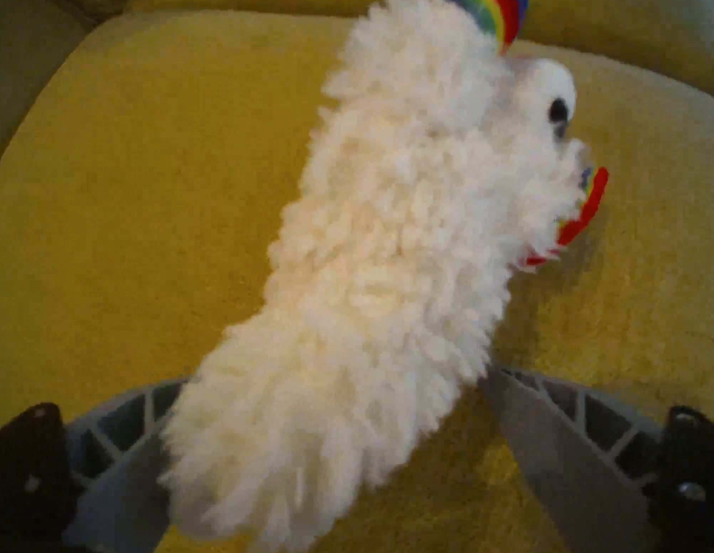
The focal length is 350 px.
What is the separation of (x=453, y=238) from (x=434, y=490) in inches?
3.32

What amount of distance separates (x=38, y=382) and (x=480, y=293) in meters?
0.210

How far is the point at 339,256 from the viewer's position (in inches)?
2.81

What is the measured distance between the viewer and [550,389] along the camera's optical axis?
0.278 feet

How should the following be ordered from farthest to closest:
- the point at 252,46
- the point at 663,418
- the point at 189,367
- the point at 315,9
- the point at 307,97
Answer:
the point at 315,9
the point at 252,46
the point at 307,97
the point at 189,367
the point at 663,418

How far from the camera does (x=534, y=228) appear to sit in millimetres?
83

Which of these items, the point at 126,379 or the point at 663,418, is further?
the point at 126,379

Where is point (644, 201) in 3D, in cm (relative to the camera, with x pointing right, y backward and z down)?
(11.9, -12.6, -3.1)

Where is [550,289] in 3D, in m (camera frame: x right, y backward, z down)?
(0.070, -0.120, 0.005)

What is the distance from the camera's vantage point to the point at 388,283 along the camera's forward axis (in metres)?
0.066

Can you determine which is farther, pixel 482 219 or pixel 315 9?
pixel 315 9

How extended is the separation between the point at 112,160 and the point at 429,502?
0.776ft

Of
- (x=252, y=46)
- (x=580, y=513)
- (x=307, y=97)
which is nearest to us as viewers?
(x=580, y=513)

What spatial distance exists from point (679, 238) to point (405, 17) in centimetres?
13.3

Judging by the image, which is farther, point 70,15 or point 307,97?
point 70,15

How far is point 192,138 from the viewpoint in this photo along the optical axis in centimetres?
18.2

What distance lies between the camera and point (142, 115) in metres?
0.198

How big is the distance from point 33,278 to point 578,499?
0.260 metres

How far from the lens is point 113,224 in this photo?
0.171 m

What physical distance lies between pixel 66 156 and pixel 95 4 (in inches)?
13.63

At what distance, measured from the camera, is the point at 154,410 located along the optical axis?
76 millimetres

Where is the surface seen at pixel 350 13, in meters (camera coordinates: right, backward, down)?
(-0.006, -0.265, -0.220)

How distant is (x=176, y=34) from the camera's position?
0.229 metres
